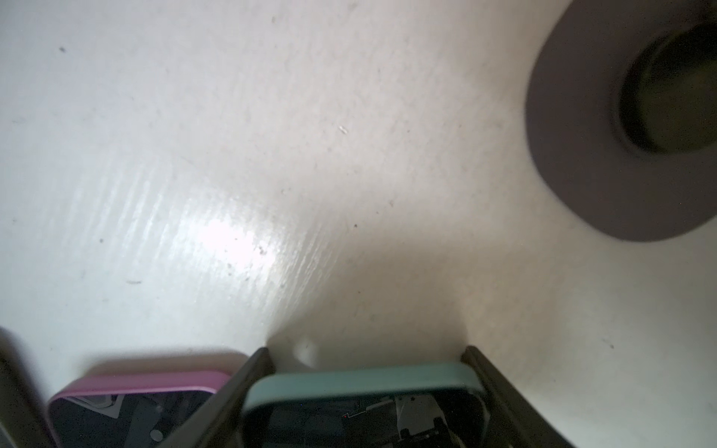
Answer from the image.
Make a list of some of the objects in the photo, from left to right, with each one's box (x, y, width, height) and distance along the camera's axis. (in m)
pink phone case: [47, 371, 182, 77], 0.089 m
gray round object: [526, 0, 191, 241], 0.081 m

